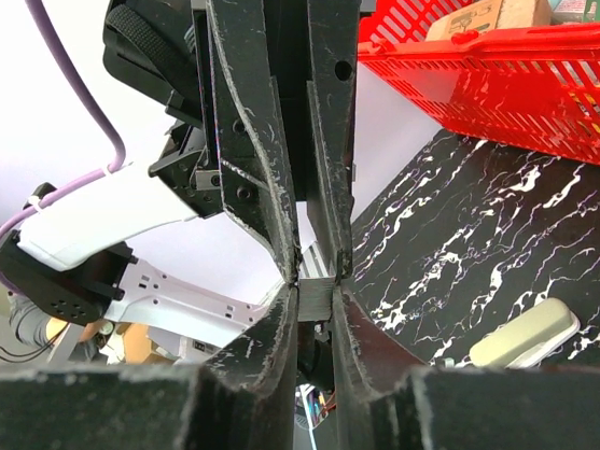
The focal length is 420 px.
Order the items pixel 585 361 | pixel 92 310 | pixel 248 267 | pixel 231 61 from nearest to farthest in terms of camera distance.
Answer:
1. pixel 231 61
2. pixel 585 361
3. pixel 92 310
4. pixel 248 267

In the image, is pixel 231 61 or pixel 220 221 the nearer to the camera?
pixel 231 61

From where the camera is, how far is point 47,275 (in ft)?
1.329

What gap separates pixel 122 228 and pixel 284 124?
0.237m

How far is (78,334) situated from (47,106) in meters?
0.429

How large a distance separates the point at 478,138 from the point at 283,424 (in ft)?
2.166

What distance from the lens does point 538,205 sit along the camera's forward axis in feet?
1.658

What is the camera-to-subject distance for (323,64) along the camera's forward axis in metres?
0.165

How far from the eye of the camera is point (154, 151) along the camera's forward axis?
1.118 feet

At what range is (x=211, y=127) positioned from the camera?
0.662ft

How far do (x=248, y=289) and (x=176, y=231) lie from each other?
0.651ft

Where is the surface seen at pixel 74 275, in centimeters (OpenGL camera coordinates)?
(-22.3, -5.0, -42.7)

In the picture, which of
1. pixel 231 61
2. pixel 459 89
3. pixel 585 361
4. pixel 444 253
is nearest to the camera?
pixel 231 61

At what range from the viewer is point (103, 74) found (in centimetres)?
64.2

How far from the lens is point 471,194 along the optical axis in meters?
0.602

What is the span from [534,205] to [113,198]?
471 millimetres

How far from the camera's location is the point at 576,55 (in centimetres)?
28.2

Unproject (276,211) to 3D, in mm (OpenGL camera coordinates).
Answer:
(-8, 4, -143)

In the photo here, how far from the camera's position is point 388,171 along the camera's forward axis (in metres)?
0.788

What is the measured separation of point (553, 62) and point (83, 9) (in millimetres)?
589

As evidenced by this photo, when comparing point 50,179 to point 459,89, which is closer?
point 459,89

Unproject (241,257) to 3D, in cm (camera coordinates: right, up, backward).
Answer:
(-11.7, -6.7, -86.1)

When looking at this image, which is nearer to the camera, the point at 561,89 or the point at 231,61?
the point at 231,61
